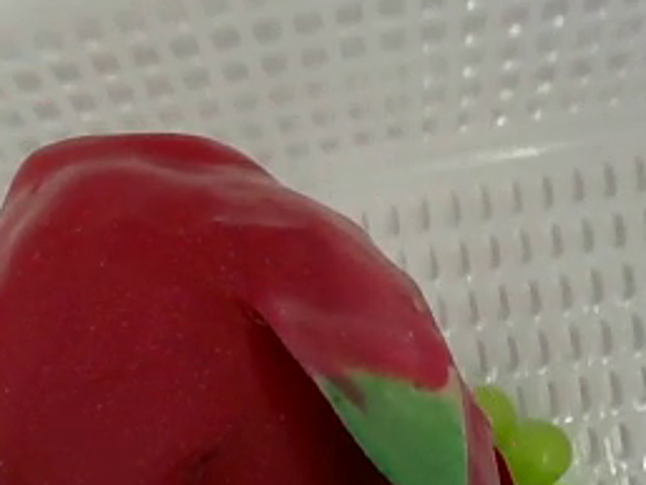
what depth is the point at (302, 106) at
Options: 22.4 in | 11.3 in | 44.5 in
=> 11.3 in
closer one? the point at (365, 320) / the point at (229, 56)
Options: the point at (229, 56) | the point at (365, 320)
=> the point at (365, 320)
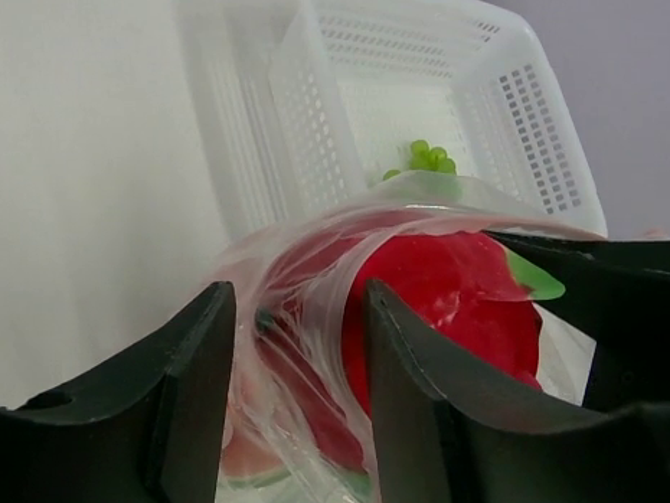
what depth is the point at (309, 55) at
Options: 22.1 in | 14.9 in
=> 14.9 in
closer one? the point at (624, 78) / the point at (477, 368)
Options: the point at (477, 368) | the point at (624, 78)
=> the point at (477, 368)
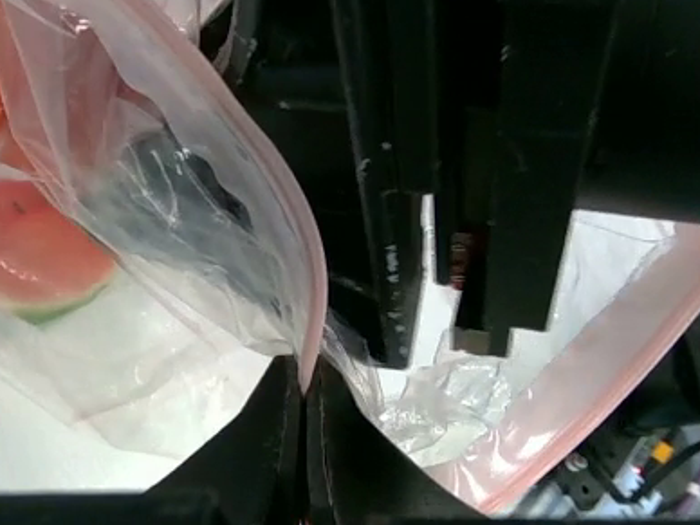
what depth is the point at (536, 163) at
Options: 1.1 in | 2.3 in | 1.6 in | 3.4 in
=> 3.4 in
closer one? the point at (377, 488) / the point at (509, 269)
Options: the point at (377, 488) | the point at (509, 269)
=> the point at (377, 488)
